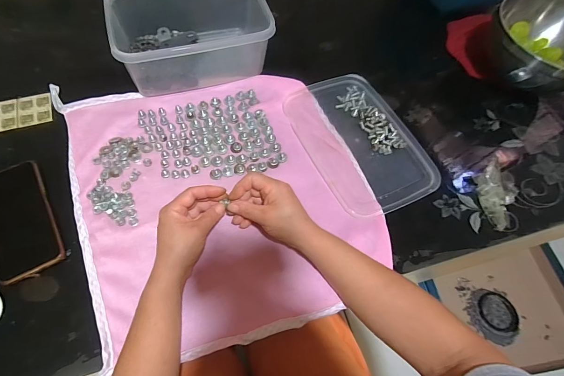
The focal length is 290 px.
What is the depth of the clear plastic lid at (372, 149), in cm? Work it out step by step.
Edges: (340, 76), (417, 201)
Real size ≈ 23.4 cm
Apparent size = √((417 − 340)² + (201 − 76)²) = 147 px
Distance = focal length × real size ÷ apparent size = 290 × 23.4 ÷ 147 = 46.2 cm
